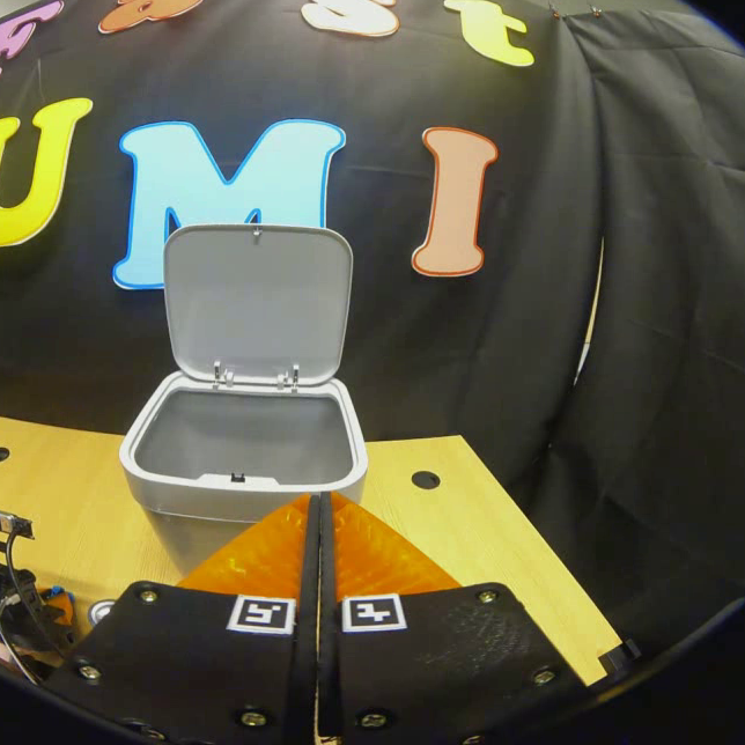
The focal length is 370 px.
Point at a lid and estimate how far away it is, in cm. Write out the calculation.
Position in the image: (253, 274)
Edge pixels: (166, 298), (346, 309)
Apparent size = √((346 - 166)² + (309 - 298)²) = 180 px
Physical size ≈ 18.7 cm
Distance = focal length × physical size / apparent size = 370 × 18.7 / 180 = 38.4 cm
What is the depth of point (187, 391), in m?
0.397
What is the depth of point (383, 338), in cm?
63.7
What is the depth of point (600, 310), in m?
0.552
